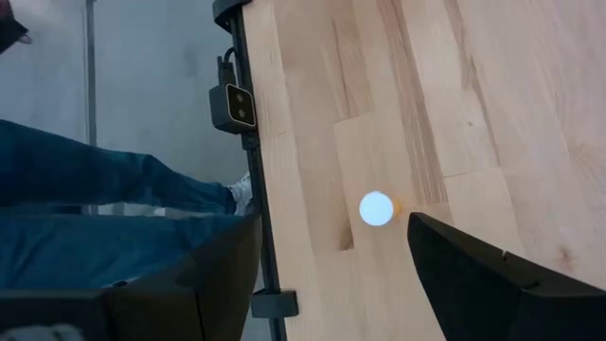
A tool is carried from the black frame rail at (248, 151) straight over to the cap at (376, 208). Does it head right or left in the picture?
right
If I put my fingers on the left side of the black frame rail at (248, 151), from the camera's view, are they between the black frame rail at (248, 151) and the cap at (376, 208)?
no
